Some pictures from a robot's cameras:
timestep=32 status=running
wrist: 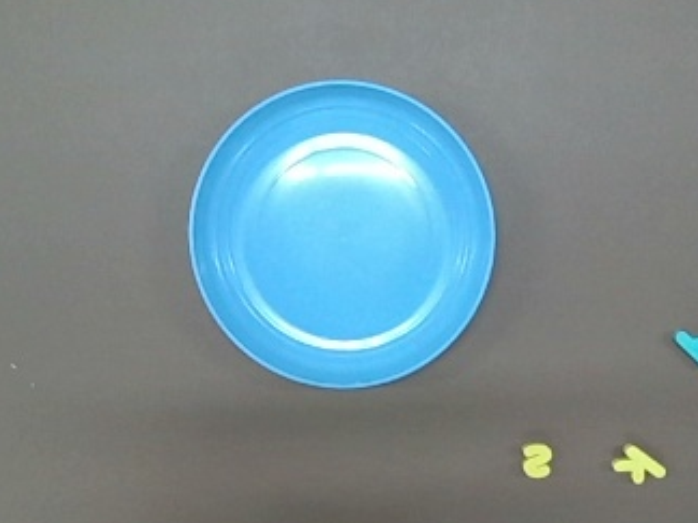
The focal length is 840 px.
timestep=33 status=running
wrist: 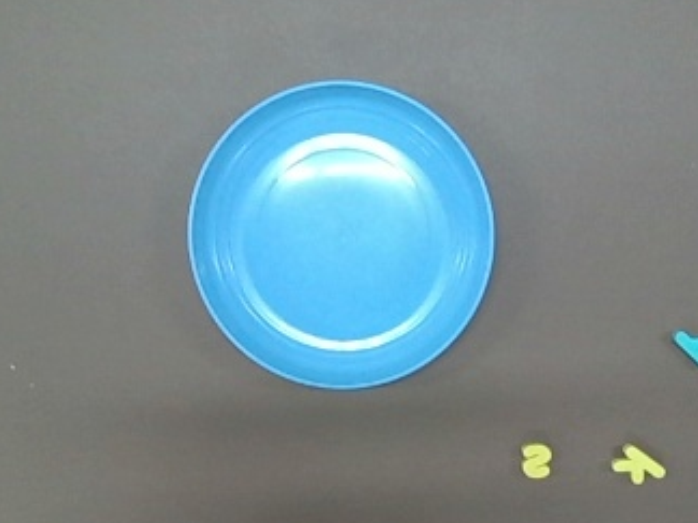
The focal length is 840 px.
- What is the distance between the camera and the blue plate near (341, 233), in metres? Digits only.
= 0.556
